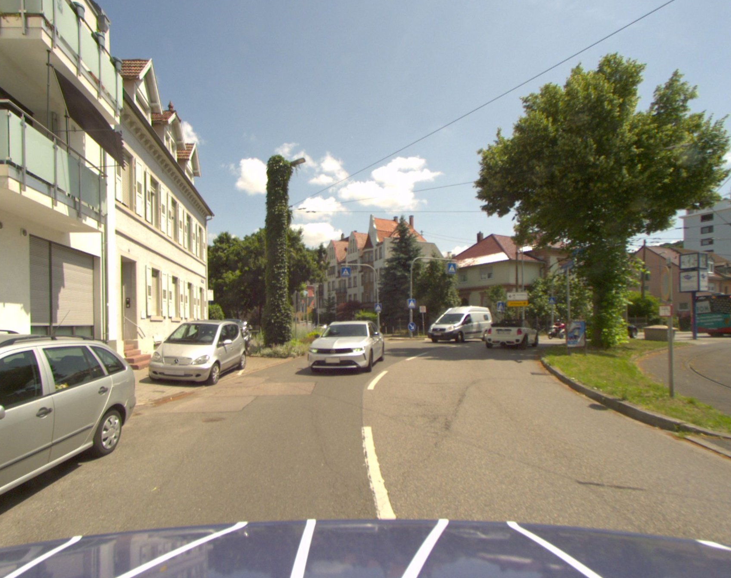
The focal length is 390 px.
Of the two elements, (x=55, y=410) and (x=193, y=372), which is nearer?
(x=55, y=410)

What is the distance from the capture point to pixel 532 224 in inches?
949

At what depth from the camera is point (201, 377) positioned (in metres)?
8.92

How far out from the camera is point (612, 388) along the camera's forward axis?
8217mm

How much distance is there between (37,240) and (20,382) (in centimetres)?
615

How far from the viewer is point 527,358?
1490 cm

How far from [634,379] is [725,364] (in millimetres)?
7609

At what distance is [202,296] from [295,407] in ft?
58.2

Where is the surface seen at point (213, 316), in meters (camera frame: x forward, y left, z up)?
(26.98, 11.16, -2.01)

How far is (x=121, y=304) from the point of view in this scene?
1242cm

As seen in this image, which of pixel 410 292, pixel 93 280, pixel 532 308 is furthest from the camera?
pixel 410 292

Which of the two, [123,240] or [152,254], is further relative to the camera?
[152,254]

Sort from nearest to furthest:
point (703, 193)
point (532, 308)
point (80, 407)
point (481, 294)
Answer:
point (80, 407)
point (703, 193)
point (532, 308)
point (481, 294)

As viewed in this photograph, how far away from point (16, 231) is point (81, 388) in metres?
5.54

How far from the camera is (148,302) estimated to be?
1349 cm

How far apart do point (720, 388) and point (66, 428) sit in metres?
12.8

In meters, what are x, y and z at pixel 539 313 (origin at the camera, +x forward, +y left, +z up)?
(39.33, -15.93, -2.49)

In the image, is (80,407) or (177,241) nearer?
(80,407)

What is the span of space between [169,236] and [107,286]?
633 centimetres

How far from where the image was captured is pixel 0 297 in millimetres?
6486

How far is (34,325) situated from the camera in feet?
24.9

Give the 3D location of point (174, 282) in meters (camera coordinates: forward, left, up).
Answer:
(17.35, 9.03, 0.33)

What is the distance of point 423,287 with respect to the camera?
41696mm
